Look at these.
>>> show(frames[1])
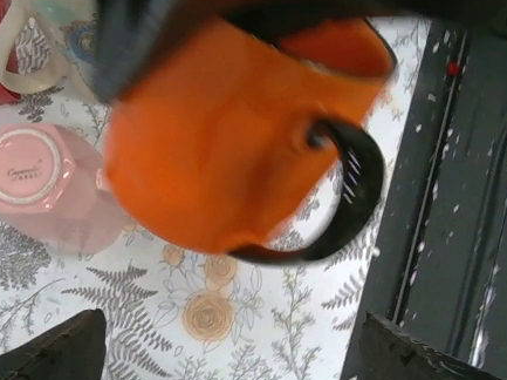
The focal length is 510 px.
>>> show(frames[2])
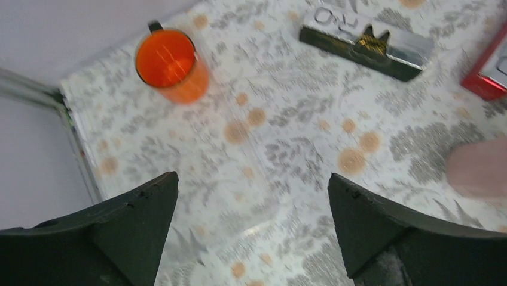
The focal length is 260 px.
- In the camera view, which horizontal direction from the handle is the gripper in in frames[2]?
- right
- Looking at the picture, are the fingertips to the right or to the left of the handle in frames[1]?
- left
